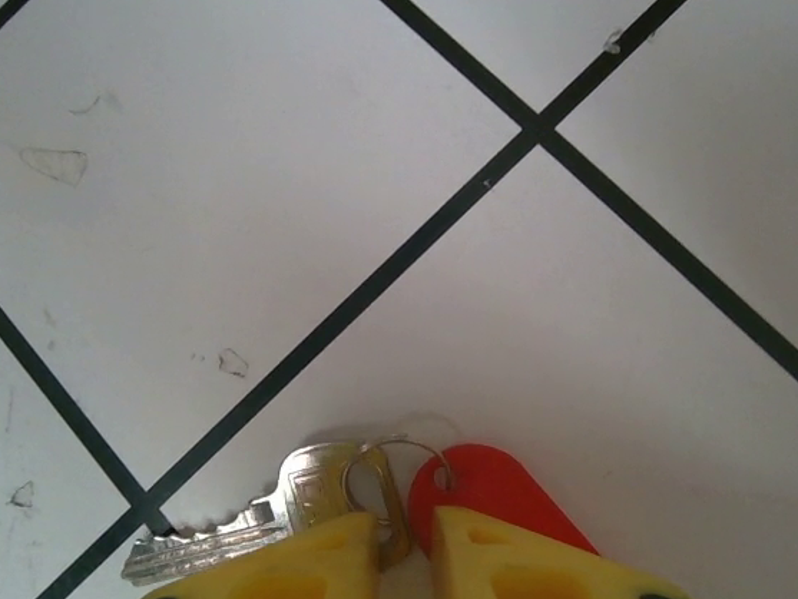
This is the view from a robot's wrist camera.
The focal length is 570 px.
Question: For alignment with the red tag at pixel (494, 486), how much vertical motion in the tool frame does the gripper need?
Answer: Moving 0.7 cm up aligns it.

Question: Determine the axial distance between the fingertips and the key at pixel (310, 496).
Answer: 0.9 cm or so.

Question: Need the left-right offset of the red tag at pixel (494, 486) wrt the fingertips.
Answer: Roughly 1.5 cm to the right for the red tag at pixel (494, 486).

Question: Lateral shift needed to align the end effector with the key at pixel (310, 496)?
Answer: 1.7 cm to the left, approximately.

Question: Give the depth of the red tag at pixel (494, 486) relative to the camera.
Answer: Roughly 9.4 cm from the viewpoint.

